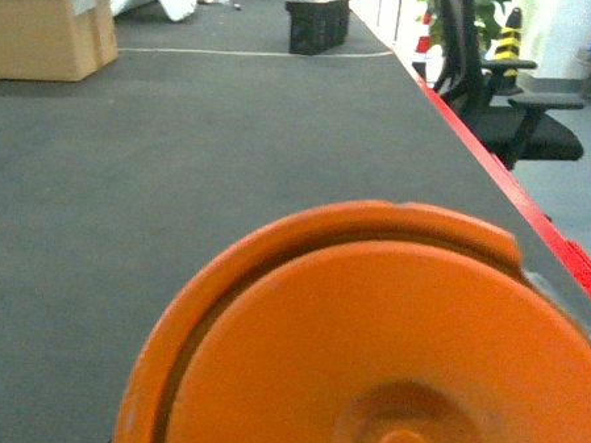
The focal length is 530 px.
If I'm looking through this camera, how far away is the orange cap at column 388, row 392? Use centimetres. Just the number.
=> 9.7
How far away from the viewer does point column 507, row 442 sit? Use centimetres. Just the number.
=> 9.4
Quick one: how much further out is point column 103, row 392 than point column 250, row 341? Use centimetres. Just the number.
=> 29.3
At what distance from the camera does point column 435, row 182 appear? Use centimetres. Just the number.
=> 78.4
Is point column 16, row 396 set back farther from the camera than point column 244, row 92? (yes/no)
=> no
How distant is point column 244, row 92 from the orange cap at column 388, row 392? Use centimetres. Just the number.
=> 108.7
